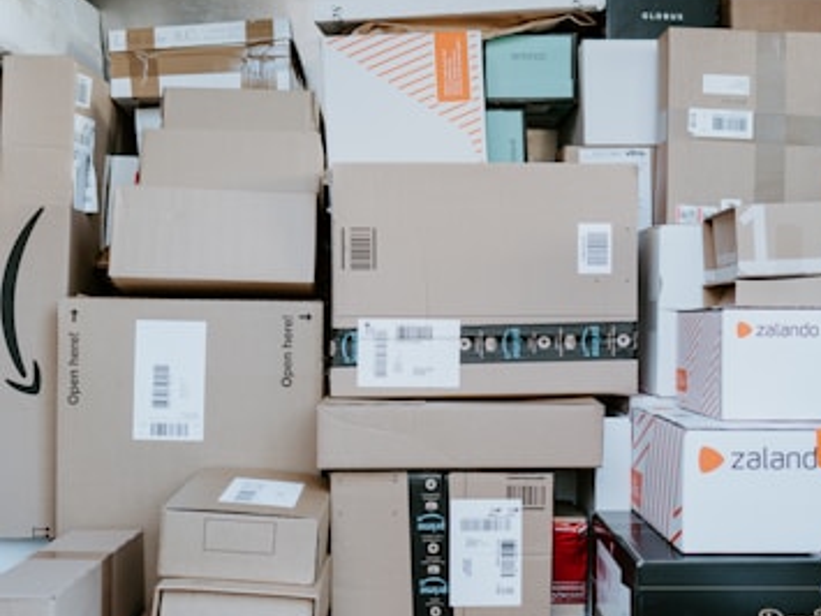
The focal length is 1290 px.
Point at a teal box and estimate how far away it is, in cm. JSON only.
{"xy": [530, 68], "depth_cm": 210.5}
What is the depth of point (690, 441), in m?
1.626
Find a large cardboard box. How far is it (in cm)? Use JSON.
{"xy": [479, 283], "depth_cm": 178.8}
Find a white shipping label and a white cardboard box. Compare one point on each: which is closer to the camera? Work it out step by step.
White shipping label: at (169, 380), depth ≈ 184.2 cm
White cardboard box: at (403, 98), depth ≈ 204.8 cm
Depths: 184.2 < 204.8
Answer: white shipping label
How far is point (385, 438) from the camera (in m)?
1.758
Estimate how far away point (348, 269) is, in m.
1.785
